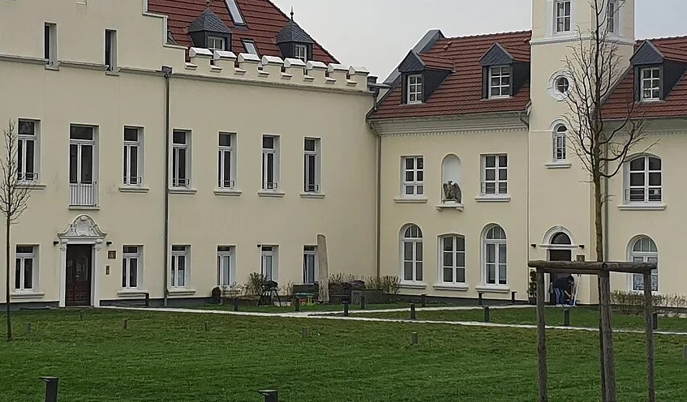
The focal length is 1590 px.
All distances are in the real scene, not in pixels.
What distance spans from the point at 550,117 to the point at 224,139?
10.8 metres

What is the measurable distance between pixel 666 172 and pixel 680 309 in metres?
4.34

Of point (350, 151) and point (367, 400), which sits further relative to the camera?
point (350, 151)

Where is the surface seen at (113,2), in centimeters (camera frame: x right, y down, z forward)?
(-717, -619, 4923)

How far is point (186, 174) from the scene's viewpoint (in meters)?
51.6

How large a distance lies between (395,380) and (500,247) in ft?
94.0

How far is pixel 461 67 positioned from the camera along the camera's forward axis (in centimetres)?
5665

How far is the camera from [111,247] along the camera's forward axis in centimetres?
4915

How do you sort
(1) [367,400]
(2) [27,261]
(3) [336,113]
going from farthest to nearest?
(3) [336,113] > (2) [27,261] > (1) [367,400]

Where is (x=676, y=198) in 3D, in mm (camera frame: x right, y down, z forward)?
(10189, -75, 49128)

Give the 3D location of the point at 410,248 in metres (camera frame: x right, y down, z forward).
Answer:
(2.38, 1.67, 56.57)

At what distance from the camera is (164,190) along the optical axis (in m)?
50.5

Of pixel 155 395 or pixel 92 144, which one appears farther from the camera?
pixel 92 144

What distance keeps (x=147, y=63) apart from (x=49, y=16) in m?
4.03

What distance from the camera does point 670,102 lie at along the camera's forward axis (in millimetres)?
49465

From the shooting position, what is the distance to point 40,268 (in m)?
47.1

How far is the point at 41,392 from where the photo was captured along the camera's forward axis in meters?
22.7

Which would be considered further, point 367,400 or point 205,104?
point 205,104

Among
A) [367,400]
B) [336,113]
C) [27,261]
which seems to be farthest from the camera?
[336,113]

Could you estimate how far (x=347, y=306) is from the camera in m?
45.3

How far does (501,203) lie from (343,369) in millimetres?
26917

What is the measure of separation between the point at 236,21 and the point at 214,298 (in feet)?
35.9

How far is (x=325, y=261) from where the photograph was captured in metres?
55.3
